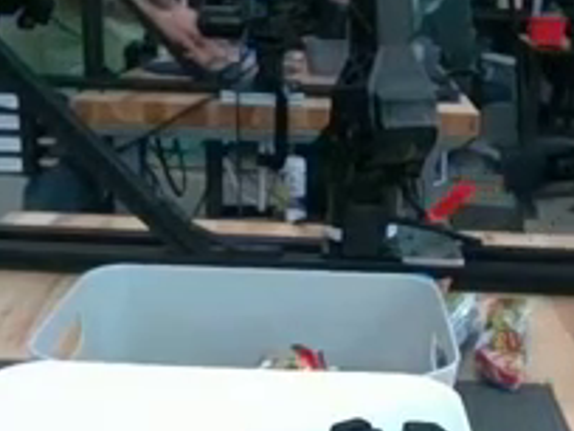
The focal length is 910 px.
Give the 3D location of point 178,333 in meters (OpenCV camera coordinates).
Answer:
(-0.061, 0.068, 0.525)

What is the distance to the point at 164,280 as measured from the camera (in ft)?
1.699

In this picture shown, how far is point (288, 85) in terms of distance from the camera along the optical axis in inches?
67.46

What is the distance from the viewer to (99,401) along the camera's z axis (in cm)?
38.7

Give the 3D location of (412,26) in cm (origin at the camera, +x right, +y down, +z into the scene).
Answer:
(9.5, -14.0, 70.8)

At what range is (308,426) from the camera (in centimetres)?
38.3

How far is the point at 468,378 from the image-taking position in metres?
0.574

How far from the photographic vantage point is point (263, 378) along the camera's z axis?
0.381 metres

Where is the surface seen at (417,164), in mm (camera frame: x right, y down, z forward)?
(105, -39, 734)

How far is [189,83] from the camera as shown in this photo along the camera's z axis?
5.918 feet

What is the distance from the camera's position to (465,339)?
61.3 cm

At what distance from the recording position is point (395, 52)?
0.703m

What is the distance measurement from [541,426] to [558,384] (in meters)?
0.064
